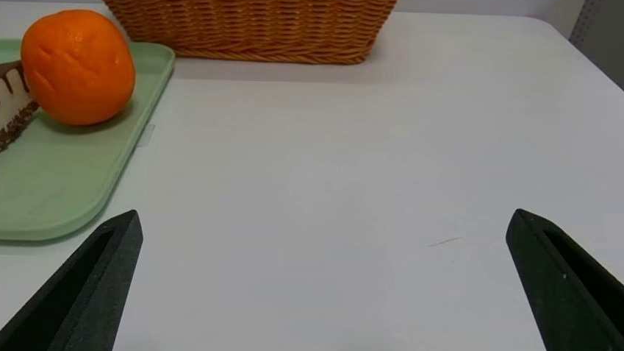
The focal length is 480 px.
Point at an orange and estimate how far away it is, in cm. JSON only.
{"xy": [73, 50], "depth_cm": 30.1}
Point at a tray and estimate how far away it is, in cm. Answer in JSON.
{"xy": [37, 193], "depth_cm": 29.0}
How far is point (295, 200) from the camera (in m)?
0.293
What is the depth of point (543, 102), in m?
0.400
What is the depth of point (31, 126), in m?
0.349
